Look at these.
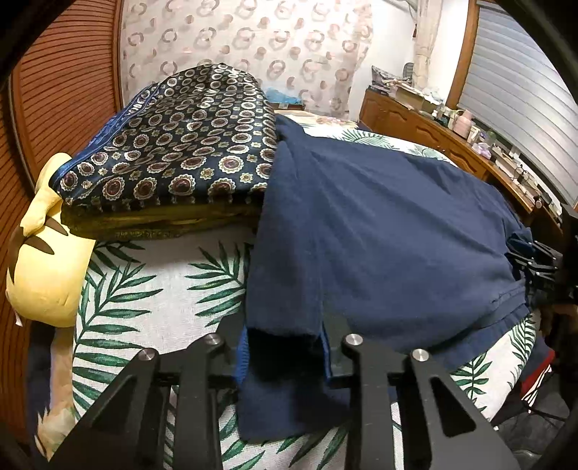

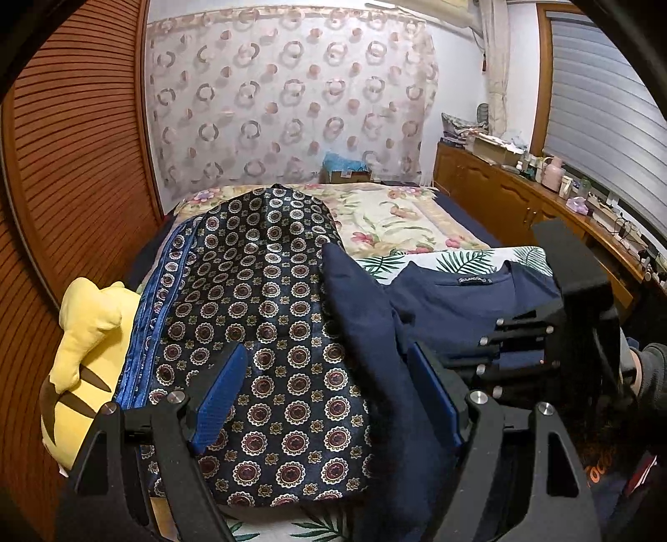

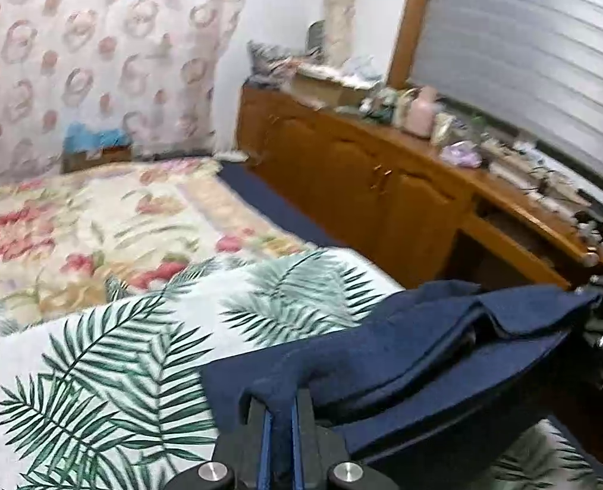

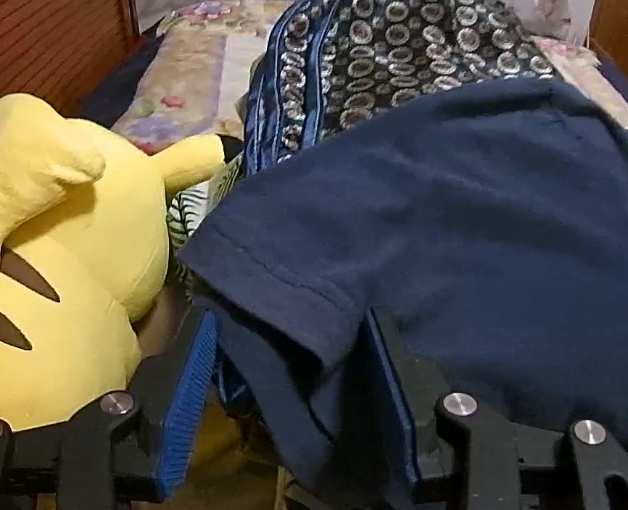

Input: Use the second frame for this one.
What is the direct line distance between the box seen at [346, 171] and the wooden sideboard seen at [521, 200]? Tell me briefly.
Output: Looks like 116.3 centimeters.
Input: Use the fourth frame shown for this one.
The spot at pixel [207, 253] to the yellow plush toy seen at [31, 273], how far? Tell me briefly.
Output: About 24.9 centimeters apart.
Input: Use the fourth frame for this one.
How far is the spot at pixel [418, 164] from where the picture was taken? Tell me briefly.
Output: Maybe 15.7 centimeters.
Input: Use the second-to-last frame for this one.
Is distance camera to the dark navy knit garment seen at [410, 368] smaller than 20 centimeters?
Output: yes
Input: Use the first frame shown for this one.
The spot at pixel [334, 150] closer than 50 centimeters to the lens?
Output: yes
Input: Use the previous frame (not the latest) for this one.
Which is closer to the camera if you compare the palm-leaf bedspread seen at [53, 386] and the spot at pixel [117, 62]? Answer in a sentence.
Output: The palm-leaf bedspread seen at [53, 386] sits closer.
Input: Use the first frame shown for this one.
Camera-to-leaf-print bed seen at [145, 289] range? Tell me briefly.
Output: About 11.7 centimeters.
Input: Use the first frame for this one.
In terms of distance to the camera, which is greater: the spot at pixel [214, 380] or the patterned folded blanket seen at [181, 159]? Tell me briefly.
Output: Probably the patterned folded blanket seen at [181, 159].
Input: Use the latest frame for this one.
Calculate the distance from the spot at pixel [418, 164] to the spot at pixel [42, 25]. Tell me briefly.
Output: roughly 71.7 centimeters
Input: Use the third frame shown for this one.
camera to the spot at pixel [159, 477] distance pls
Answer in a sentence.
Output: The camera is 16.2 centimeters from the spot at pixel [159, 477].
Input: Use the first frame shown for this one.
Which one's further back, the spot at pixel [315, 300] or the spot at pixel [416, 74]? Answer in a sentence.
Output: The spot at pixel [416, 74] is the farther one.
